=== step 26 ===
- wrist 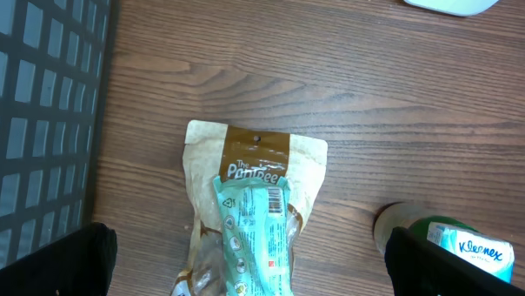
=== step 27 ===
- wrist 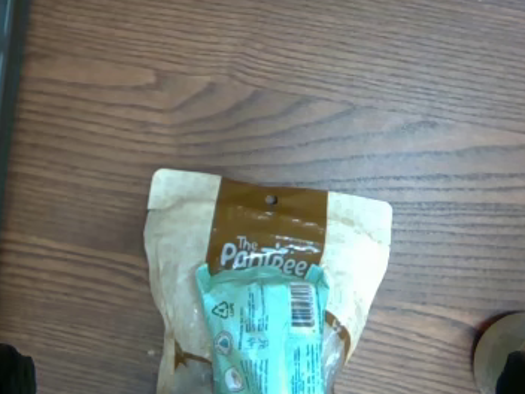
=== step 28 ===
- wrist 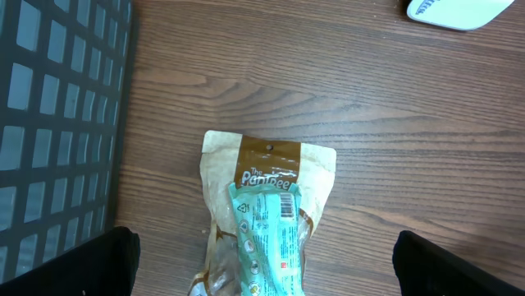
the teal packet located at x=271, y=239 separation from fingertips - 7 in
